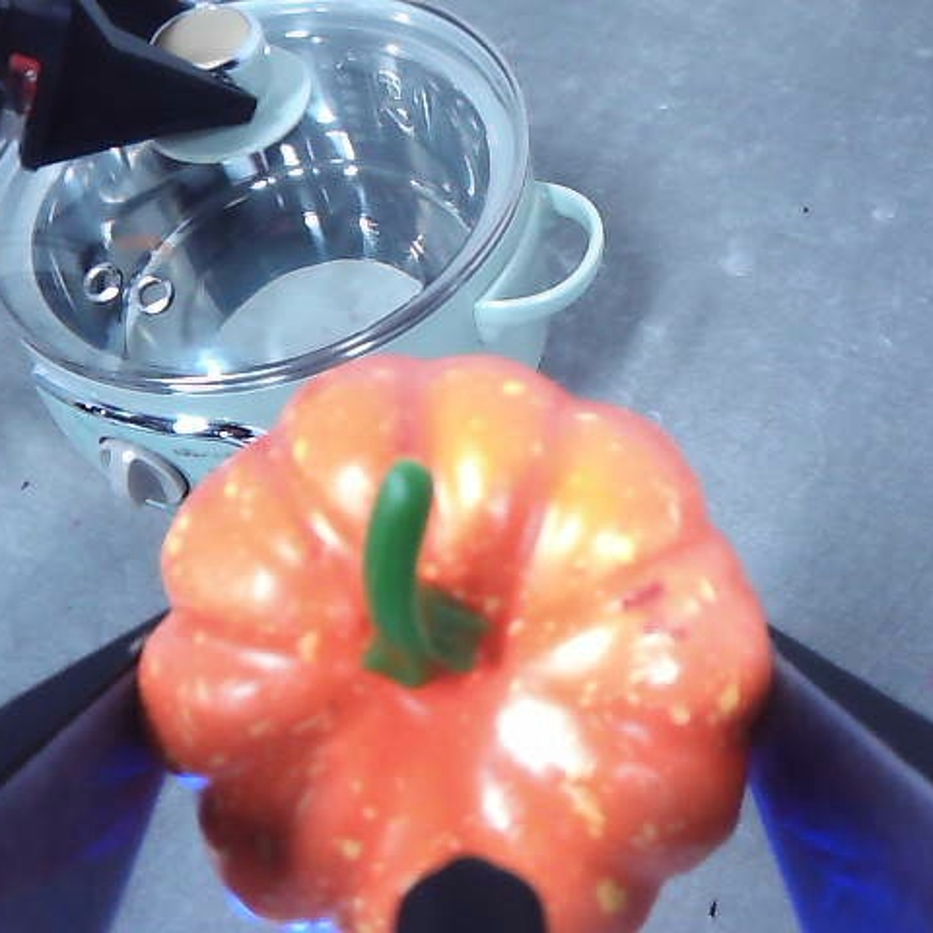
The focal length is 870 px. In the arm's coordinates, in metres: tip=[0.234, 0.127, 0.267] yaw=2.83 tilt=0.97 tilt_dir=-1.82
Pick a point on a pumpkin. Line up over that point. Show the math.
Pumpkin: at (463, 661)
Spot straight below the gripper: (456, 632)
Error right in the picture ≈ 0.004 m
Error up in the picture ≈ -0.020 m
Picture right, in the arm's axes = (cos(yaw), sin(yaw)) = (cos(2.83), sin(2.83)) = (-0.952, 0.307)
Picture up, in the arm's axes = (-sin(yaw), cos(yaw)) = (-0.307, -0.952)
Move = error right × picture right + error up × picture up = 0.004 × (-0.952, 0.307) + (-0.020) × (-0.307, -0.952) = (0.002, 0.020) m
Target = tip + move = (0.234, 0.127) + (0.002, 0.020) = (0.236, 0.147) m
Distance to move = √(0.002² + 0.020²) = 0.02010 m
Lined up to begin with (within 0.02 m)? 0.02010 ≥ 0.02, so no
